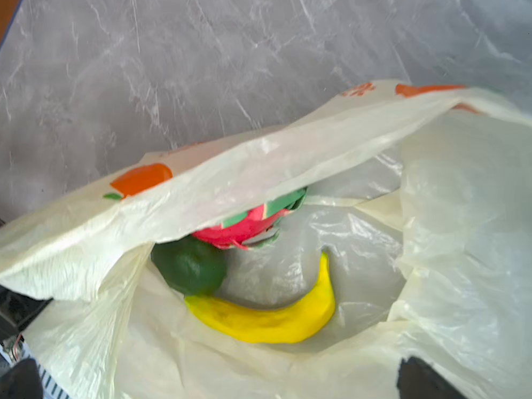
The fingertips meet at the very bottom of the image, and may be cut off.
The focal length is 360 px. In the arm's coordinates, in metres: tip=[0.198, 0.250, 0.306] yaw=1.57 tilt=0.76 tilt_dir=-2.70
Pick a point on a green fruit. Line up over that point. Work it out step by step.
Green fruit: at (190, 264)
Where the gripper would land: (324, 284)
Error right in the picture ≈ -0.125 m
Error up in the picture ≈ 0.018 m
Picture right, in the arm's axes = (cos(yaw), sin(yaw)) = (cos(1.57), sin(1.57)) = (0.001, 1.000)
Picture up, in the arm's axes = (-sin(yaw), cos(yaw)) = (-1.000, 0.001)
Move = error right * picture right + error up * picture up = -0.125 * (0.001, 1.000) + 0.018 * (-1.000, 0.001) = (-0.018, -0.125) m
Goal = tip + move = (0.198, 0.250) + (-0.018, -0.125) = (0.180, 0.125) m
Distance to move = sqrt((-0.018)^2 + (-0.125)^2) = 0.126 m
Already lined up (within 0.02 m)? 0.126 >= 0.02, so no
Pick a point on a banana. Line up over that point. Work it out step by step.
Banana: at (290, 324)
Where the gripper would land: (324, 284)
Error right in the picture ≈ -0.033 m
Error up in the picture ≈ -0.035 m
Picture right, in the arm's axes = (cos(yaw), sin(yaw)) = (cos(1.57), sin(1.57)) = (0.001, 1.000)
Picture up, in the arm's axes = (-sin(yaw), cos(yaw)) = (-1.000, 0.001)
Move = error right * picture right + error up * picture up = -0.033 * (0.001, 1.000) + (-0.035) * (-1.000, 0.001) = (0.035, -0.033) m
Goal = tip + move = (0.198, 0.250) + (0.035, -0.033) = (0.233, 0.217) m
Distance to move = sqrt(0.035^2 + (-0.033)^2) = 0.048 m
Already lined up (within 0.02 m)? 0.048 >= 0.02, so no
